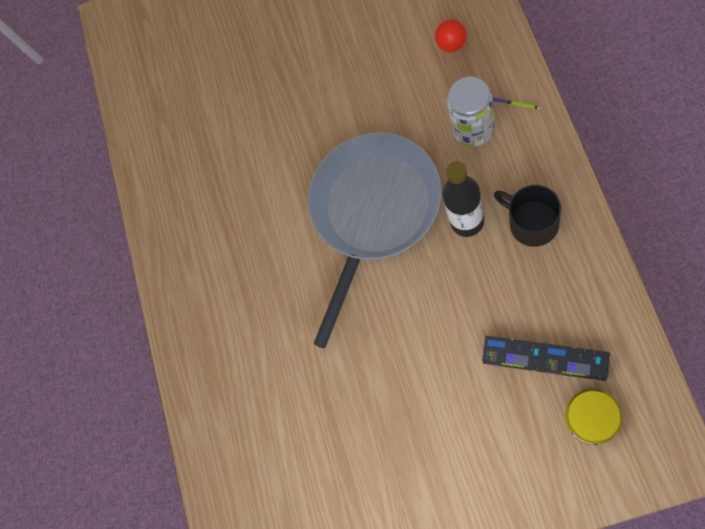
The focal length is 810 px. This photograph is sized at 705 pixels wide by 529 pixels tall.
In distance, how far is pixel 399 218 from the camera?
1452 mm

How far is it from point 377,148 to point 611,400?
597 mm

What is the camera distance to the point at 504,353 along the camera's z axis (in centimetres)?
131.3

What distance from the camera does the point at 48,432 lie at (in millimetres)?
2228

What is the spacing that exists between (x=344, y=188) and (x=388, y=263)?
0.554ft

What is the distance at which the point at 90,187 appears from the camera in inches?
95.39

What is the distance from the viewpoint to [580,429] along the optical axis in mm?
1260

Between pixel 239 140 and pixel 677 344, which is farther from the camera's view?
pixel 677 344

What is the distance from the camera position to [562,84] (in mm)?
2204

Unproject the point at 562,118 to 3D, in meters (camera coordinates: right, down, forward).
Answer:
(0.375, -0.261, 1.446)

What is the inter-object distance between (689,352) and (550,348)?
0.815 meters

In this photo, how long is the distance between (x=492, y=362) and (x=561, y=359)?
0.110 meters

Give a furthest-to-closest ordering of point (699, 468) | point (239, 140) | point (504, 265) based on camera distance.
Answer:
point (239, 140) → point (504, 265) → point (699, 468)

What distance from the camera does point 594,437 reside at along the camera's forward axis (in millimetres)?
1253

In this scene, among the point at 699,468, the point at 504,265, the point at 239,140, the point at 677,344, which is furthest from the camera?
the point at 677,344

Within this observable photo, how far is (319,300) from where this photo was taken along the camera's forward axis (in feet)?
4.738

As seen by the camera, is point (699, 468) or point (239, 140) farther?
point (239, 140)

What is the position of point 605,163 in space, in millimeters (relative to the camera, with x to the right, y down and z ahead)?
(662, -265, 2118)

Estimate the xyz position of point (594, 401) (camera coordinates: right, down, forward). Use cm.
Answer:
(37.8, 21.4, 126.8)

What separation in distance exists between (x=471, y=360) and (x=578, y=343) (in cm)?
17.6

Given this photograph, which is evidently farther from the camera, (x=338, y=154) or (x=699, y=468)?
(x=338, y=154)

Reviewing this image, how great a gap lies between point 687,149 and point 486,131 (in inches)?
36.08

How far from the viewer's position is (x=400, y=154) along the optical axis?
1.478 m
